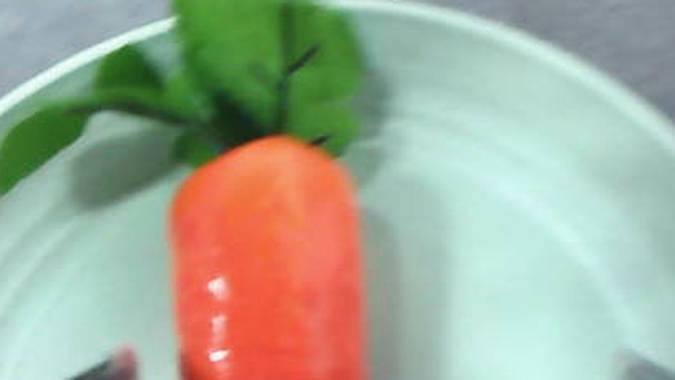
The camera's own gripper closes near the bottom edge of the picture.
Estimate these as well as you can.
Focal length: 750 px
left/right + up/down from the gripper axis to the plate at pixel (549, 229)
Reply in plain English.
Translate 0.042 m to the right and 0.005 m up.
How far does the hand have to reach forward to get level with the carrot at pixel (264, 221)? Reply in plain English.
Approx. 0.014 m.
State whether the carrot at pixel (264, 221) appears left or right of the gripper. Reply in plain English.
The carrot at pixel (264, 221)? left.
What's the image-vertical offset of the carrot at pixel (264, 221) from the gripper's line in the wrist camera? Reply in plain English.
Nudge it 0.023 m up.
Compute the distance along the gripper's forward axis from the finger tips to the plate. Reply in plain English.
Something like 0.057 m.
